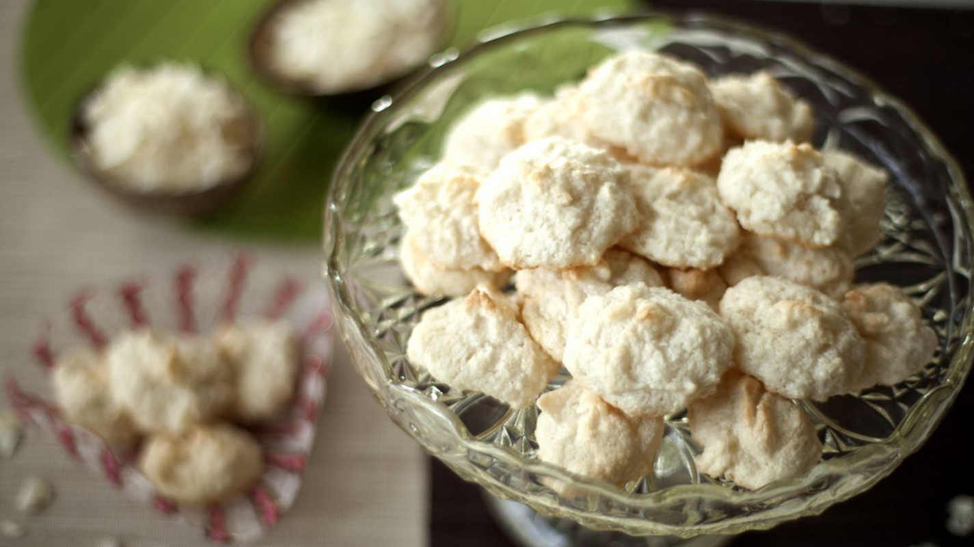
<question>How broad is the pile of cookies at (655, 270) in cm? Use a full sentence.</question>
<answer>Width-wise, the pile of cookies at (655, 270) comes in at 16.7 centimetres.</answer>
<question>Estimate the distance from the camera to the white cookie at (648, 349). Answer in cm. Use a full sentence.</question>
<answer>The camera is separated from the white cookie at (648, 349) by 34.6 centimetres.</answer>
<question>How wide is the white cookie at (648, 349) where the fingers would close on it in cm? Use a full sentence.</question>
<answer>To fit around the white cookie at (648, 349), the fingers should spread 4.6 centimetres.</answer>
